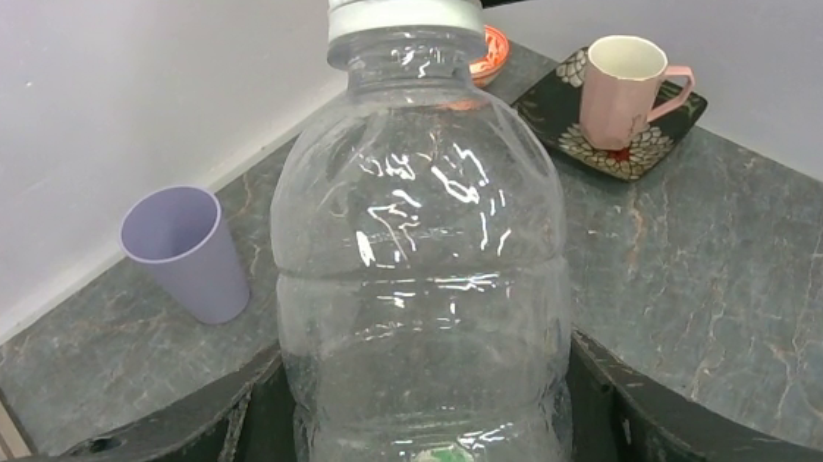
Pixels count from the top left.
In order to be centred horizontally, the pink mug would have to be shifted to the left.
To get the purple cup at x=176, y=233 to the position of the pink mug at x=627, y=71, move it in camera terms 456 millimetres to the right, 185 millimetres up and 89 millimetres forward.
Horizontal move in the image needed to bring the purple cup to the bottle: right.
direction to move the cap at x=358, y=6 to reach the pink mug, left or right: right
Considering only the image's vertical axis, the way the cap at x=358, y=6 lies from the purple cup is up.
